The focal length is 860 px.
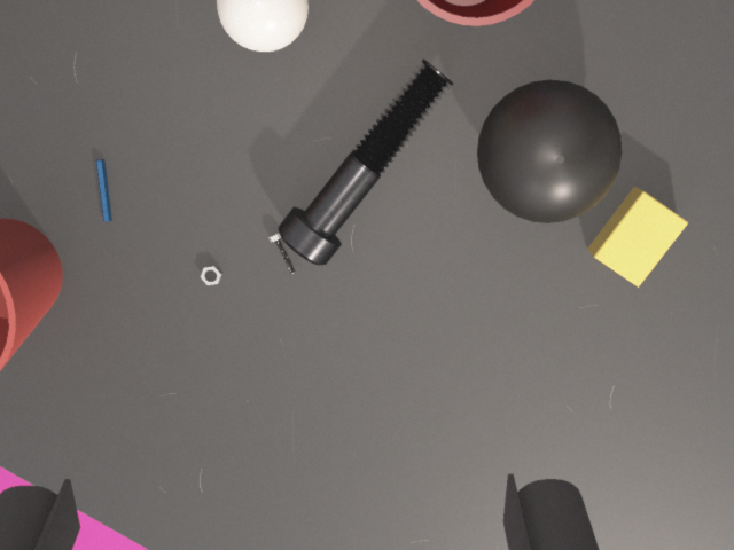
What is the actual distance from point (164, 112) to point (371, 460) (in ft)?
0.715

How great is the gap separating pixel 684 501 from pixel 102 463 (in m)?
0.327

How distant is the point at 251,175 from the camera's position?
447 millimetres

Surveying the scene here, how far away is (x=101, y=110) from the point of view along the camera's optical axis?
0.443 metres

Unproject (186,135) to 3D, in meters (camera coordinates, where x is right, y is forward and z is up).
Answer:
(-0.093, 0.444, 0.072)

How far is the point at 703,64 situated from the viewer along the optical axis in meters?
0.422

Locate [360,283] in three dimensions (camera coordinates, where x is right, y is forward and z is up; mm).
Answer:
(-3, 457, -5)

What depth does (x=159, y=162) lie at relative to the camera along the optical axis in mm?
447

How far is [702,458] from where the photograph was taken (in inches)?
18.51

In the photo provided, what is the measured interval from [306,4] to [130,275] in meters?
0.172

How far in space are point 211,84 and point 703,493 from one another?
346mm

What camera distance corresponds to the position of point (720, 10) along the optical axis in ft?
1.363

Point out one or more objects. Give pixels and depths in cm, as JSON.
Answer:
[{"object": "ball", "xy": [549, 151], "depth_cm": 37.0}, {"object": "nut", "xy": [205, 276], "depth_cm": 45.8}, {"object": "block", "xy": [637, 236], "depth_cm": 42.4}, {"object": "bolt", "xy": [360, 171], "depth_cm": 41.8}]

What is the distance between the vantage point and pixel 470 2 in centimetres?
41.7

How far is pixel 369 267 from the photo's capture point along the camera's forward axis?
45.5 cm
